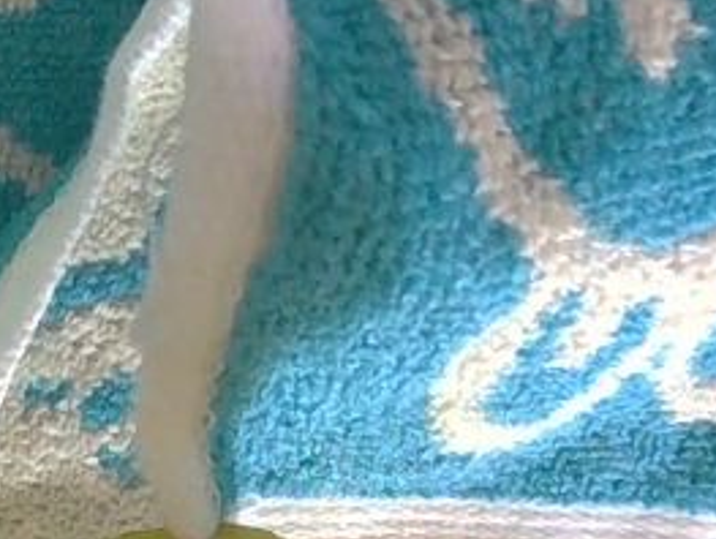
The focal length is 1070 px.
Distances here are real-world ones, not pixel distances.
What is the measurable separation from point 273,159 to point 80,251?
2.8cm

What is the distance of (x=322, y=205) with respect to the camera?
83 mm

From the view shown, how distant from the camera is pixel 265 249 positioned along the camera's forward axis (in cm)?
8.5

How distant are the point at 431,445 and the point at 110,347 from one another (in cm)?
3.3

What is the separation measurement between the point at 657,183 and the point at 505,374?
0.063 ft

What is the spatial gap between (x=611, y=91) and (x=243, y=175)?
2.9 centimetres

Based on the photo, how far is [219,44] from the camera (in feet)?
0.28

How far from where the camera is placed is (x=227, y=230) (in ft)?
0.28

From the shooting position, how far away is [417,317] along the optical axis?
8.5 cm

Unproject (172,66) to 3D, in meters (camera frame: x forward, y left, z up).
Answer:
(0.093, 0.017, 0.018)

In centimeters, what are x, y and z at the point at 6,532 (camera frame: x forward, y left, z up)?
(10.8, 3.6, -2.7)

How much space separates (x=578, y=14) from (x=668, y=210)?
0.054ft

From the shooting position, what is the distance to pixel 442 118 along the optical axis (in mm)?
82

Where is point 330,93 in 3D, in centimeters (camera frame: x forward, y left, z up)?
(8.2, 0.2, 1.3)

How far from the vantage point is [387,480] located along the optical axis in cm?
9.6

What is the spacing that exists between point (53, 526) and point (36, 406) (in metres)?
0.01

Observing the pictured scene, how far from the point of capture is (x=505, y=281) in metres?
0.08

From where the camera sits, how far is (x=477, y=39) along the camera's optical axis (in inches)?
3.29
